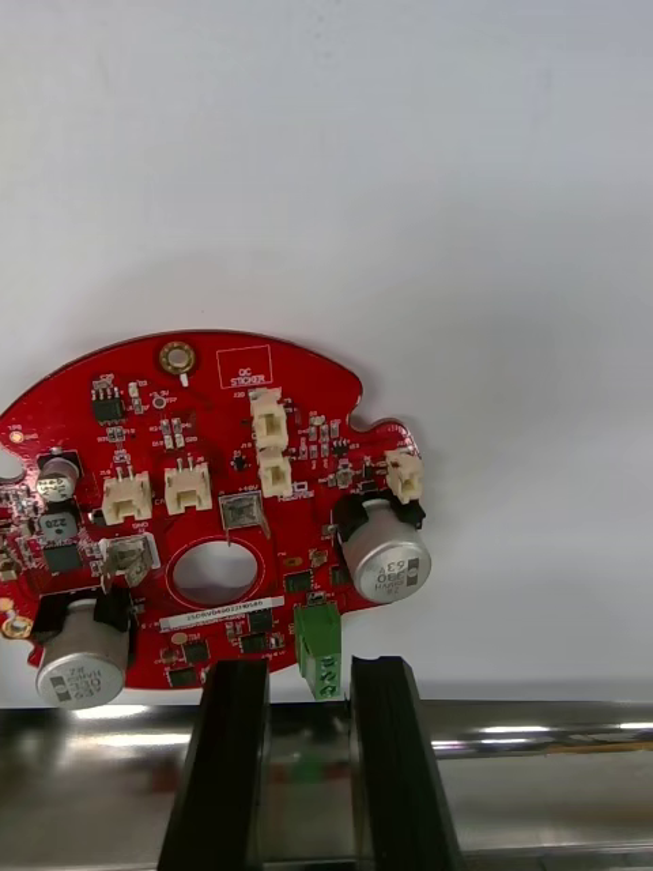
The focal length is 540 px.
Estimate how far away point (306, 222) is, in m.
0.100
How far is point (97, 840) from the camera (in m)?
0.122
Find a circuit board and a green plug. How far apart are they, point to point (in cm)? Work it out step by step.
Circuit board: pixel (219, 448), depth ≈ 10.2 cm
Green plug: pixel (317, 651), depth ≈ 11.7 cm
Offset across the image ≈ 4.9 cm
Depth offset = 11.7 − 10.2 = 1.5 cm
Total distance = √(offset across the image² + depth offset²) = √(4.9² + 1.5²) = 5.1 cm
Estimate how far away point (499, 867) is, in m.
0.125
